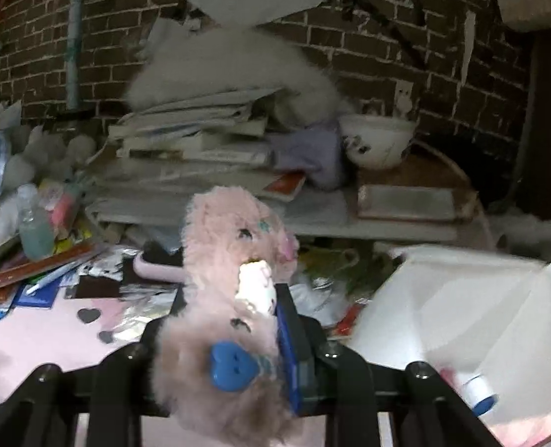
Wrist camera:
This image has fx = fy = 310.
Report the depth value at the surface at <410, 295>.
About 17.9 cm
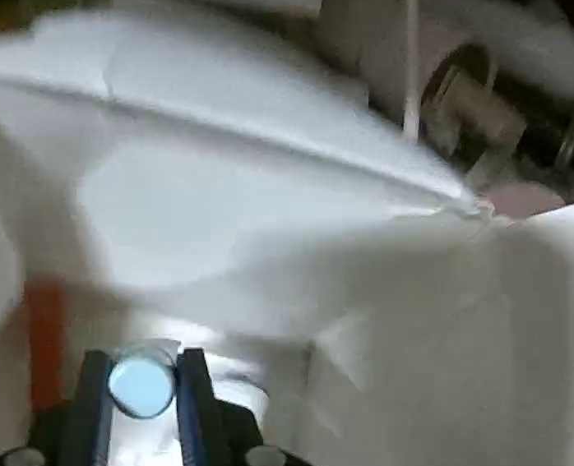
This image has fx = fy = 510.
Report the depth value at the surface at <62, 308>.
About 20.5 cm
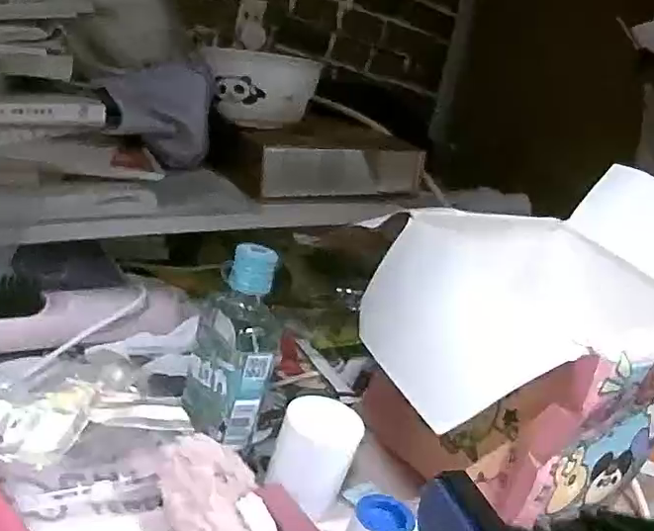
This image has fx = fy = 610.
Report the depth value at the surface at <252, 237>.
About 56.8 cm
